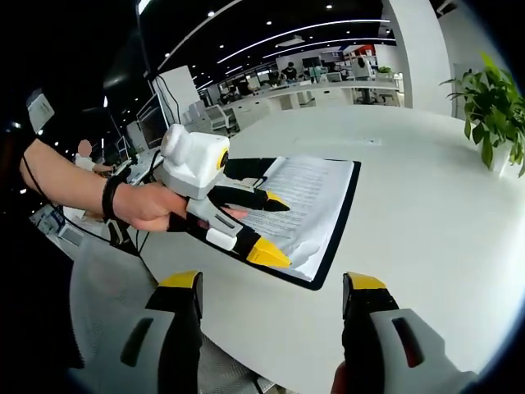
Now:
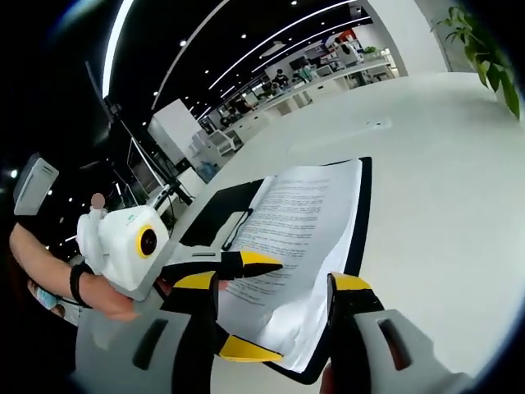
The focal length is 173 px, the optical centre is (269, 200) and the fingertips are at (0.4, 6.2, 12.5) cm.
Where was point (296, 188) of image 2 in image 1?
[305, 168]
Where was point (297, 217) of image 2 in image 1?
[305, 186]
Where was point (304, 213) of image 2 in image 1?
[310, 184]
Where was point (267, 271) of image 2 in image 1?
[281, 210]
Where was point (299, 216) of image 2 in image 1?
[307, 186]
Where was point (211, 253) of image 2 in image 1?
[246, 186]
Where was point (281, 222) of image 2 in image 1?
[293, 187]
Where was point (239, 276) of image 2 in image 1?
[260, 208]
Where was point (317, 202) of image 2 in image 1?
[320, 180]
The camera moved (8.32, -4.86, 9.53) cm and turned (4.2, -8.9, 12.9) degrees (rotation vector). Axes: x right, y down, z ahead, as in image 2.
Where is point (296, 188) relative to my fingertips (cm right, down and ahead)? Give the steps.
In image 1: (305, 168)
Lens distortion: small
Corrected for the turn = (305, 168) rotated by (-4.2, 8.9, -12.9) degrees = (326, 169)
Disparity in x = 326 − 296 = 30 px
Pixels from centre = 326 − 269 = 57 px
Depth = (focal length × move right − pixels from centre × move ahead) ÷ disparity = (173 × 8.32 − 57 × 9.53) ÷ 30 = (1439.36 − 543.21) ÷ 30 = 896.15 ÷ 30 = 29.9 cm
Right of the camera = (x − centre x) × depth ÷ focal length = (296 − 269) × 29.9 ÷ 173 = 4.7 cm
Down from the camera = (y − centre y) × depth ÷ focal length = (188 − 200) × 29.9 ÷ 173 = -2.1 cm
From the fingertips = (right, down, depth) − fingertips = (4.7, -2.1, 29.9) − (0.4, 6.2, 12.5) = (4.3, -8.3, 17.4) cm
Would closing now pinch that exact spot? no
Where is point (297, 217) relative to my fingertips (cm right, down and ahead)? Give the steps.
In image 1: (305, 186)
Lens distortion: small
Corrected for the turn = (305, 186) rotated by (-4.2, 8.9, -12.9) degrees = (331, 187)
Disparity in x = 331 − 297 = 34 px
Pixels from centre = 331 − 269 = 62 px
Depth = (focal length × move right − pixels from centre × move ahead) ÷ disparity = (173 × 8.32 − 62 × 9.53) ÷ 34 = (1439.36 − 590.86) ÷ 34 = 848.5 ÷ 34 = 25.0 cm
Right of the camera = (x − centre x) × depth ÷ focal length = (297 − 269) × 25.0 ÷ 173 = 4.0 cm
Down from the camera = (y − centre y) × depth ÷ focal length = (217 − 200) × 25.0 ÷ 173 = 2.5 cm
From the fingertips = (right, down, depth) − fingertips = (4.0, 2.5, 25.0) − (0.4, 6.2, 12.5) = (3.6, -3.7, 12.5) cm
Would closing now pinch that exact spot? no
